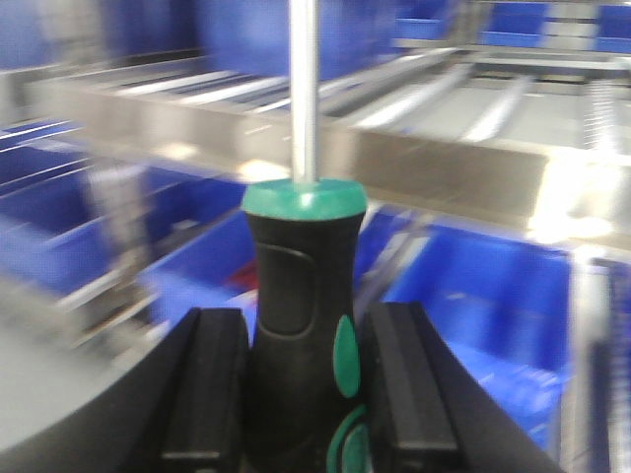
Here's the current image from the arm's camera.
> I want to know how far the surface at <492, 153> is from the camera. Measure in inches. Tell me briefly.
The z-distance from the camera to the surface at <492, 153> is 20.1 inches.
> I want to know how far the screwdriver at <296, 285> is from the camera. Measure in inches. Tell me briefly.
The z-distance from the camera to the screwdriver at <296, 285> is 4.0 inches.
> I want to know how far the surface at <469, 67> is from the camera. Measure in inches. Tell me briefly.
The z-distance from the camera to the surface at <469, 67> is 47.9 inches.
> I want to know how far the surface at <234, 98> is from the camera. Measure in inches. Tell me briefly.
The z-distance from the camera to the surface at <234, 98> is 34.7 inches.
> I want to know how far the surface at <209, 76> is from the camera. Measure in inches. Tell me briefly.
The z-distance from the camera to the surface at <209, 76> is 42.1 inches.
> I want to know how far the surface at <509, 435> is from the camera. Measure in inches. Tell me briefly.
The z-distance from the camera to the surface at <509, 435> is 2.8 inches.
